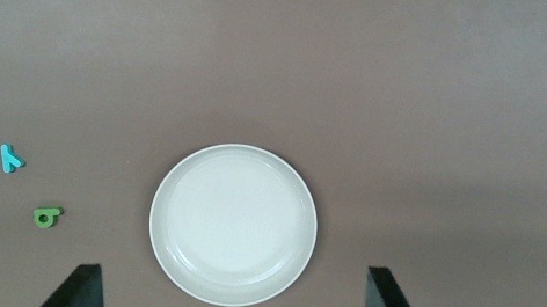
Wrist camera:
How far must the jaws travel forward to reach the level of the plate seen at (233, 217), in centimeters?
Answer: 37.5 cm
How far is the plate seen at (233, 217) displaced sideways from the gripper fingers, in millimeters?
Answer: left 28 mm
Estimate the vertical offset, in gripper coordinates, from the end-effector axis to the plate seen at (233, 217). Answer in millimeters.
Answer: down 110 mm
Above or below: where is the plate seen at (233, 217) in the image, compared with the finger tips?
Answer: above
